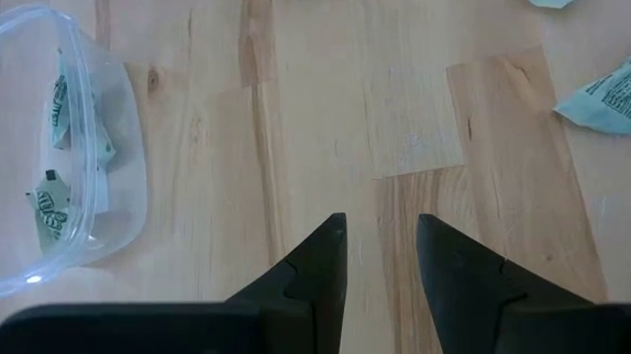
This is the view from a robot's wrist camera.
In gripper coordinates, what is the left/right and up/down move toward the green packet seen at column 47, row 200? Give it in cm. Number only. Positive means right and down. -19, 3
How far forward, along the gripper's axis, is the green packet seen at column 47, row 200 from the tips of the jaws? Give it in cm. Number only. 9
